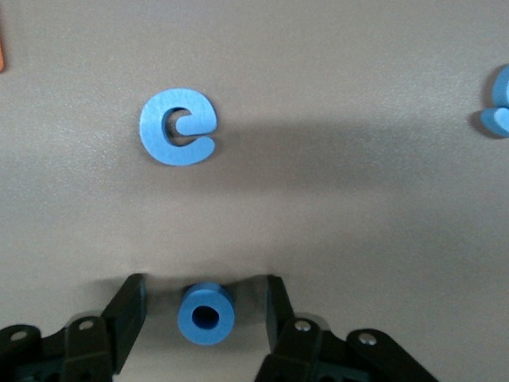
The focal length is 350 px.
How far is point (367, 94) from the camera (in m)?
0.148
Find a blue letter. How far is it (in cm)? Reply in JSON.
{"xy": [175, 99], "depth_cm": 14.0}
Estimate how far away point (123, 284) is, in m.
0.153
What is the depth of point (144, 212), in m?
0.151
